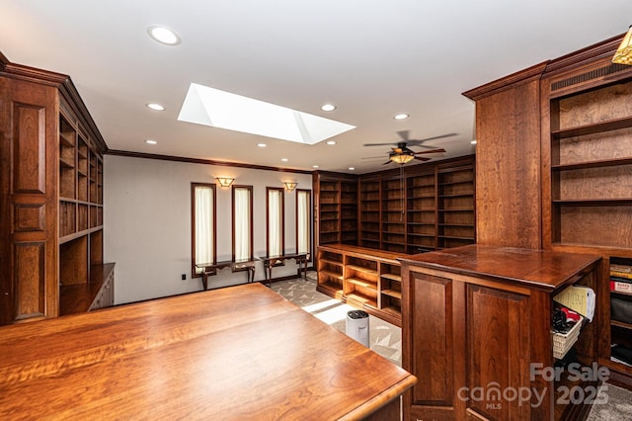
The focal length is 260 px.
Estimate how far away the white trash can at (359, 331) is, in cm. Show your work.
Edge pixels: (362, 310), (362, 344)
True size ≈ 31.8 cm
Apparent size = 344 - 310 = 34 px
Depth = focal length * true size / apparent size = 260 * 31.8 / 34 = 243.2 cm
